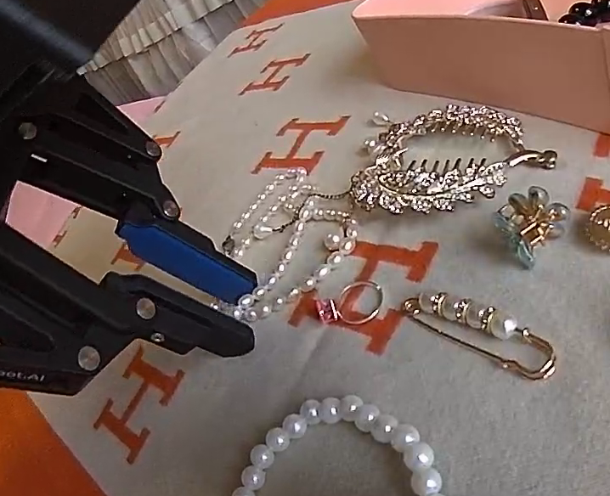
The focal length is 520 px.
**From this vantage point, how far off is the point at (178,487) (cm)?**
17.1

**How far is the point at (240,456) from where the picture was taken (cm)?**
16.3

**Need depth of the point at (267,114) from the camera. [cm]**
32.3

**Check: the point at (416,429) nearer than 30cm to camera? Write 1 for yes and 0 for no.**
1

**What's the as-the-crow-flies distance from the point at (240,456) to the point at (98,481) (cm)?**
8.5

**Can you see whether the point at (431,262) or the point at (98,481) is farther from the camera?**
point at (98,481)

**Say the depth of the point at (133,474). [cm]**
18.9

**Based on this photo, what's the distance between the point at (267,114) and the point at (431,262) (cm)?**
18.9

